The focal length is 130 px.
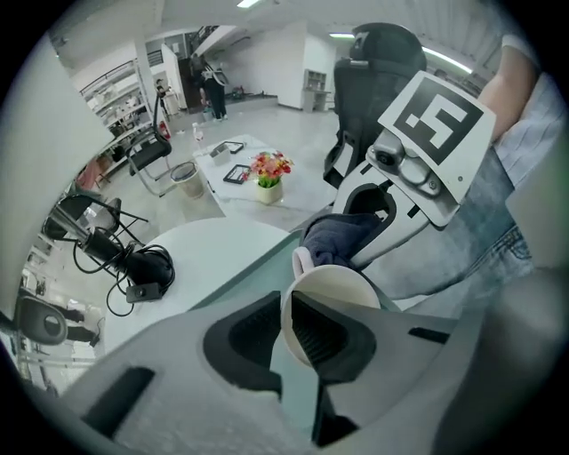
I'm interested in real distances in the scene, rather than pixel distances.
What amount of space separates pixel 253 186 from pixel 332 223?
1.864ft

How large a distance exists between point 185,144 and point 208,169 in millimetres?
2249

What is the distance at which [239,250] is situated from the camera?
0.705ft

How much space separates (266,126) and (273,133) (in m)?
0.453

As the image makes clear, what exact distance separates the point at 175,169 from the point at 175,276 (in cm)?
130.0

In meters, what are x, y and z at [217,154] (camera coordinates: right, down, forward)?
(-0.405, -0.438, 0.712)

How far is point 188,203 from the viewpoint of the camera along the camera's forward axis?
3.630 feet

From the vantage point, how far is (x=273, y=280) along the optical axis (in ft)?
0.626

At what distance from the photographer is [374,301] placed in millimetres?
109

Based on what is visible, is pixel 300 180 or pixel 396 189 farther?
pixel 300 180

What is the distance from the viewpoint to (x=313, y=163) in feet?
5.715

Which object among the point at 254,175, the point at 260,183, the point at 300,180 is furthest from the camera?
the point at 300,180

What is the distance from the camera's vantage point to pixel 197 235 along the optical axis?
0.225 metres

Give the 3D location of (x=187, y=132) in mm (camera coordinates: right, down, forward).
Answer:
(-2247, -2168, 2345)

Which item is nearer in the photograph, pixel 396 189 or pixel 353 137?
pixel 396 189

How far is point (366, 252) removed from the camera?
4.89 inches

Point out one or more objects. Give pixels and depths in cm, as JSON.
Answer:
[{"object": "cloth", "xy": [338, 235], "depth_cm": 13.4}, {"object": "tray", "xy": [257, 271], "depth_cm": 19.8}, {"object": "mug", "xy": [341, 285], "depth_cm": 12.1}]

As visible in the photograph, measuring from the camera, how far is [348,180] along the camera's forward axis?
0.145 meters
